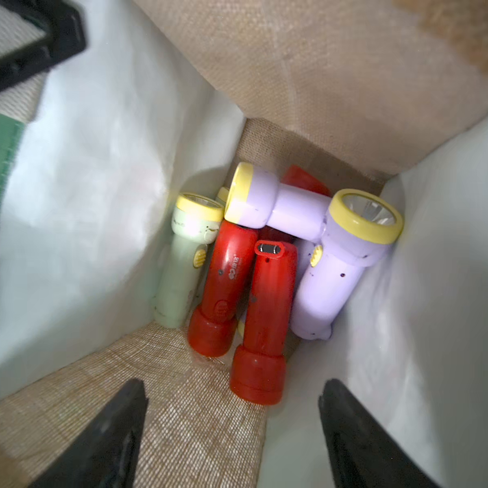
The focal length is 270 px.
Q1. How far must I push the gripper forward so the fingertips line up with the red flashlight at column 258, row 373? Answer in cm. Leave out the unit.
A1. 7.6

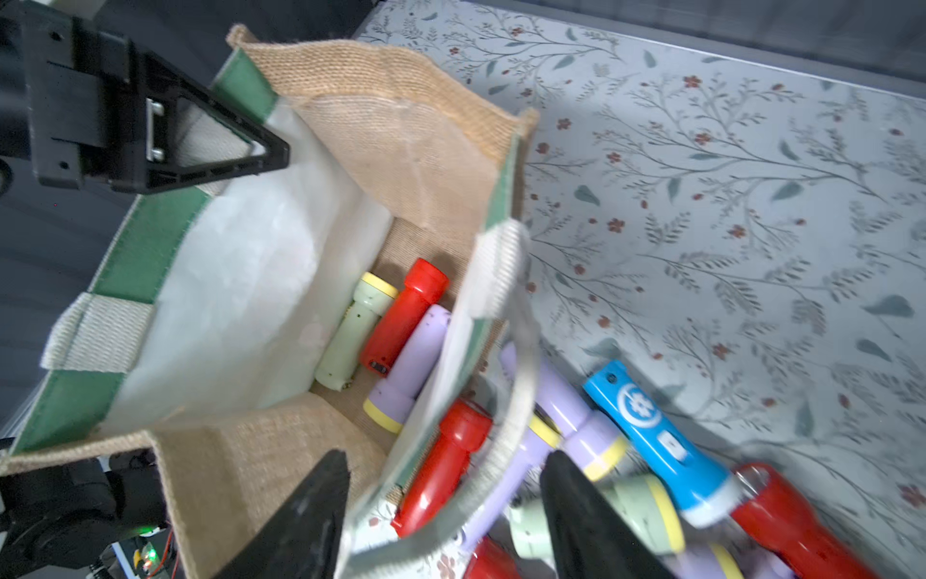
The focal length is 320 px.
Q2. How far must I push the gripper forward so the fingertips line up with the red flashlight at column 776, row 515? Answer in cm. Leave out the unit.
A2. 6.9

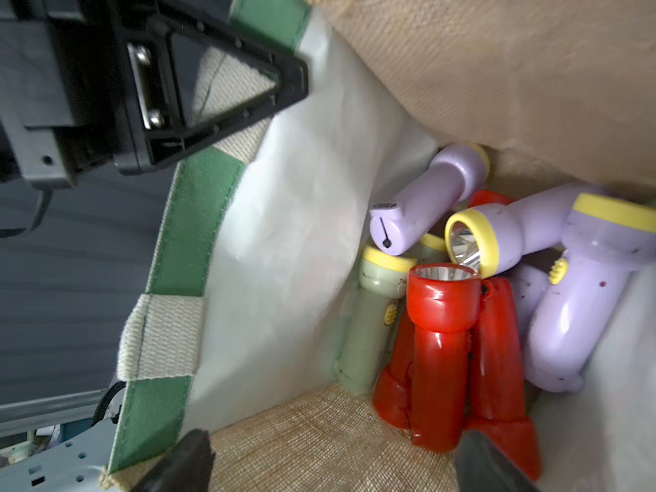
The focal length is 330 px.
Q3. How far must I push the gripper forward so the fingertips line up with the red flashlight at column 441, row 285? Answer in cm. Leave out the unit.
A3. 11.6

